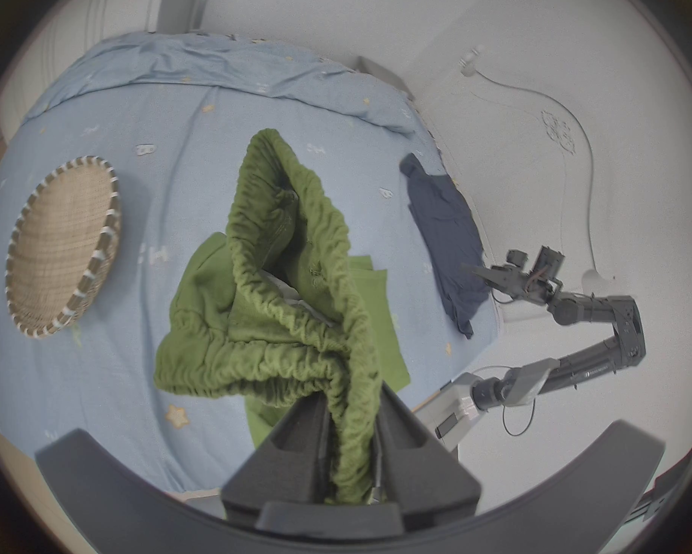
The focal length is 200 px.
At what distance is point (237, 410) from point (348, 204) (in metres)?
0.462

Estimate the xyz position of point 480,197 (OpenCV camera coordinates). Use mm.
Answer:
(636, -373, 769)

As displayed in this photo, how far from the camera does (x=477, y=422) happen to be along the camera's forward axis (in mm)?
401

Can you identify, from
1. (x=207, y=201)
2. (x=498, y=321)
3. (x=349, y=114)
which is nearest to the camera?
(x=207, y=201)

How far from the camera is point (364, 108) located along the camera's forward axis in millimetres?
566

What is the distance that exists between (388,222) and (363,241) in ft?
0.379

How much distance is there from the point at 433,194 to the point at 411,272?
379mm

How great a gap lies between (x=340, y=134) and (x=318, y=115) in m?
0.098

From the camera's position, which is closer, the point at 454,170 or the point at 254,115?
the point at 254,115

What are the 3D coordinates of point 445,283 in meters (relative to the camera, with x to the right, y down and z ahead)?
(0.294, 0.018, 0.541)

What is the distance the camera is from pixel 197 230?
0.273m

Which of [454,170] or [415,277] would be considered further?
[454,170]

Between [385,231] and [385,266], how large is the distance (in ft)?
0.318

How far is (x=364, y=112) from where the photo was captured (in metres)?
0.576

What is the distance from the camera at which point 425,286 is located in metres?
0.512

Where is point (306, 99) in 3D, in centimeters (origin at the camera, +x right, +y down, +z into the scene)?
(-12.5, -55.5, 47.4)

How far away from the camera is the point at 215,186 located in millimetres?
303

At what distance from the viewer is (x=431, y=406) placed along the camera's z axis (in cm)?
40.7

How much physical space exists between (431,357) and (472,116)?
1.133m

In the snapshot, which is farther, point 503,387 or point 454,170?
point 454,170

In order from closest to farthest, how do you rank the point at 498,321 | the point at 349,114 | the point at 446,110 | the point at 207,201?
the point at 207,201 < the point at 349,114 < the point at 498,321 < the point at 446,110

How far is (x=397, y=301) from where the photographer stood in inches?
17.57

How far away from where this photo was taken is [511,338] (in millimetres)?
671
